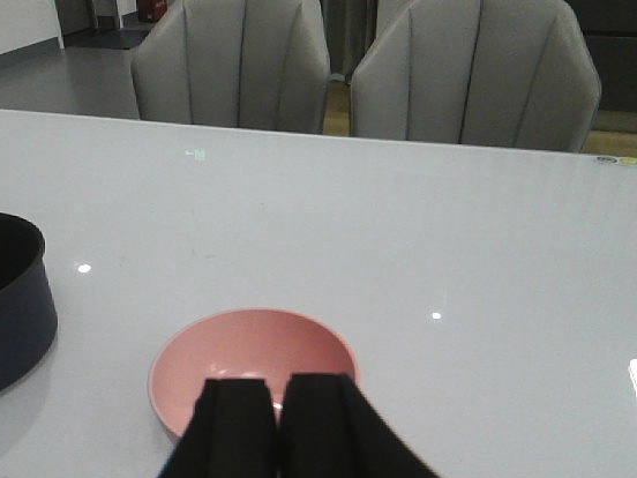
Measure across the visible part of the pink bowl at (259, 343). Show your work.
True size ≈ 13.2 cm
Edge pixels: (149, 387), (341, 339)
Size in pixels = √((341 − 149)² + (387 − 339)²) = 198 px
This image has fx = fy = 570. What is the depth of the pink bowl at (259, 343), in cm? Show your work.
Depth = focal length × true size / size in pixels = 570 × 13.2 / 198 = 38.0 cm
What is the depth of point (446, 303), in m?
0.523
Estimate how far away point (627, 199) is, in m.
0.690
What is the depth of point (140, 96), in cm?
136.1
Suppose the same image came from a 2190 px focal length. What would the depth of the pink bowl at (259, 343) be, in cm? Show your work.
Depth = focal length × true size / size in pixels = 2190 × 13.2 / 198 = 146.0 cm
